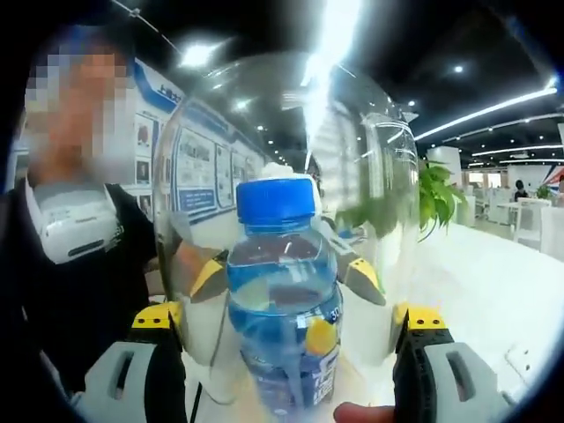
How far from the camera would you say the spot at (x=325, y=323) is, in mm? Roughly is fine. 79 mm
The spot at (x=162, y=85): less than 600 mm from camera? no
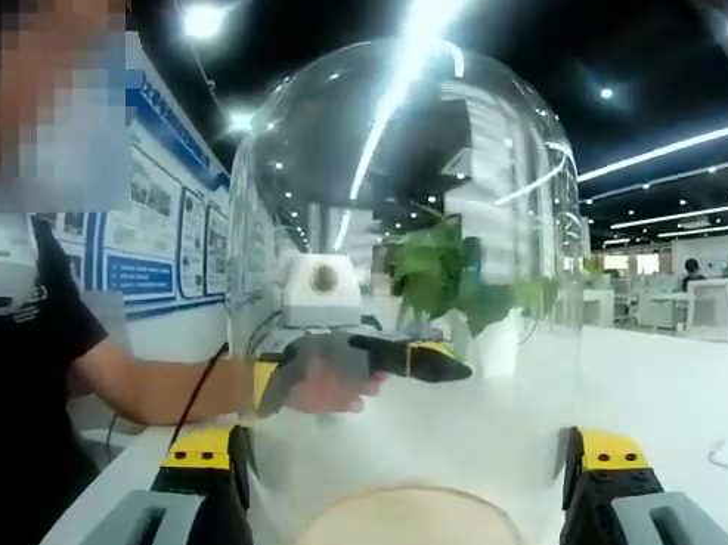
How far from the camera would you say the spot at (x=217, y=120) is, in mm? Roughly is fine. 3066 mm
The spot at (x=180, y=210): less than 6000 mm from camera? yes
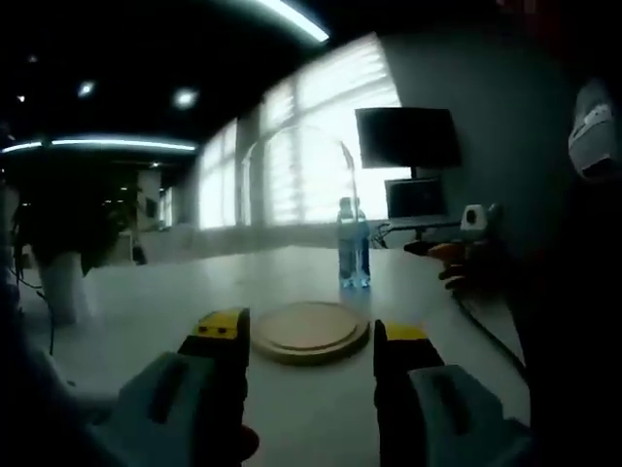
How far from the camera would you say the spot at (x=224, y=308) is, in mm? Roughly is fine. 352 mm
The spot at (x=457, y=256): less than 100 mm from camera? no
